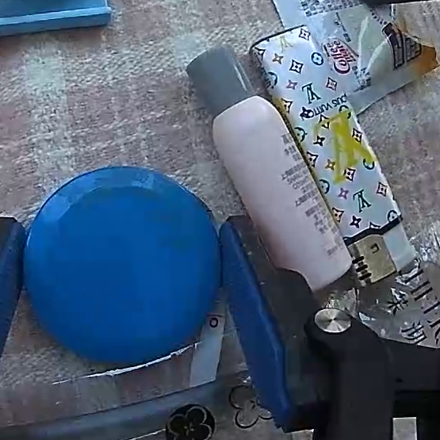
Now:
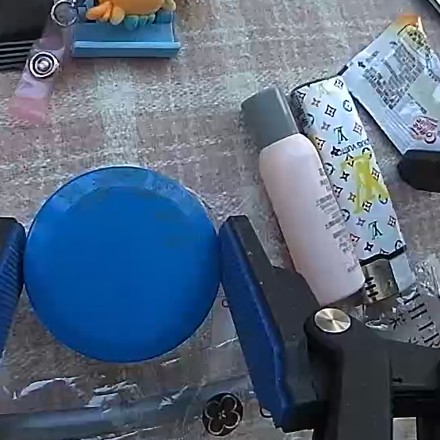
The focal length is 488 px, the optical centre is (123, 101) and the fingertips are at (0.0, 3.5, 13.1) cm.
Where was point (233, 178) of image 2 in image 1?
[186, 154]
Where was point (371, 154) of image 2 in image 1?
[350, 112]
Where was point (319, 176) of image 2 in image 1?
[284, 143]
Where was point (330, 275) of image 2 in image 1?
[306, 258]
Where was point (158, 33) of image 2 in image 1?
out of view
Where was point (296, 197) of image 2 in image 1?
[257, 171]
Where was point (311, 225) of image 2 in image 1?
[278, 202]
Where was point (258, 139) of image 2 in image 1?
[210, 106]
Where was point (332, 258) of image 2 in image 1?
[307, 238]
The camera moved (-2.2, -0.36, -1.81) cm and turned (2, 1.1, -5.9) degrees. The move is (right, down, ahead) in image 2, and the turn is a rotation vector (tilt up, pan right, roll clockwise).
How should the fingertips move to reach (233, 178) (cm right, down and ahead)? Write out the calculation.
In image 1: (186, 154)
Lens distortion: small
Without the rotation = (186, 154) rotated by (-2, -1.1, 5.9) degrees = (170, 177)
Disparity in x = 170 - 233 = -63 px
Pixels from centre = 170 - 123 = 47 px
Depth = (focal length * move right - pixels from centre * move ahead) / disparity = (488 * (-2.2) - 47 * (-1.81)) / (-63) = (-1073.6 - (-85.07)) / (-63) = -988.53 / (-63) = 15.7 cm
Right of the camera = (x - centre x) * depth / focal length = (233 - 123) * 15.7 / 488 = 3.5 cm
Down from the camera = (y - centre y) * depth / focal length = (178 - 101) * 15.7 / 488 = 2.5 cm
From the fingertips = (right, down, depth) - fingertips = (3.5, 2.5, 15.7) - (0.0, 3.5, 13.1) = (3.5, -1.0, 2.6) cm
Is that point where the fingertips would close? no
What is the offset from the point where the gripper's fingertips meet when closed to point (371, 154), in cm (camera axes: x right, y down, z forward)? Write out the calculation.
In image 1: (350, 112)
Lens distortion: too large to triangulate
Estimated depth ≈ 15.2 cm
Right of the camera ≈ 8.5 cm
Down from the camera ≈ 1.8 cm
From the fingertips = (right, down, depth) - fingertips = (8.5, 1.8, 15.2) - (0.0, 3.5, 13.1) = (8.5, -1.7, 2.1) cm
Is that point where the fingertips would close? no
